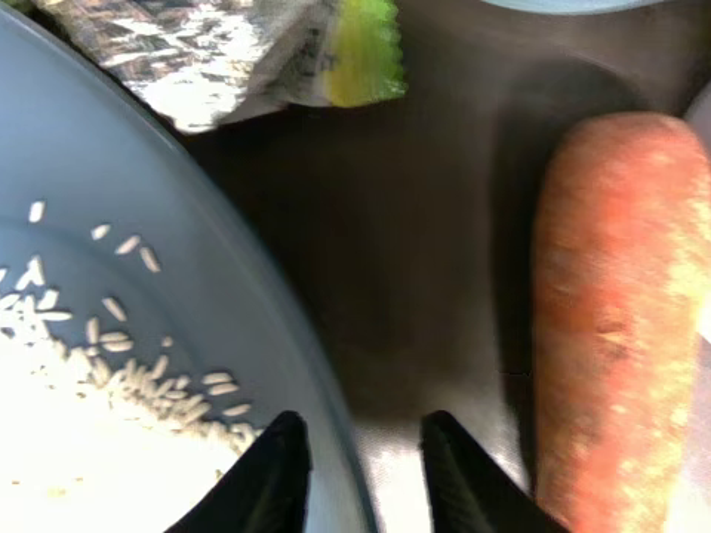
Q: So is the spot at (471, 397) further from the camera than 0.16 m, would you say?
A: No.
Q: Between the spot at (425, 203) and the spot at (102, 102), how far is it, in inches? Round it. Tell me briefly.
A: A string stretched from the spot at (102, 102) to the spot at (425, 203) would measure 3 in.
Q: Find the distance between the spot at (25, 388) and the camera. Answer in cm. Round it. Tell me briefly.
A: From the viewpoint of this photo, the spot at (25, 388) is 11 cm away.
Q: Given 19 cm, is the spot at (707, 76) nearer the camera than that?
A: Yes.
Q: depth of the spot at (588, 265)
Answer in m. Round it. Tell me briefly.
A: The spot at (588, 265) lies at roughly 0.08 m from the camera.
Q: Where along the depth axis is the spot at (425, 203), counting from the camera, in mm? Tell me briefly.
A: The camera sees the spot at (425, 203) at a depth of 104 mm.
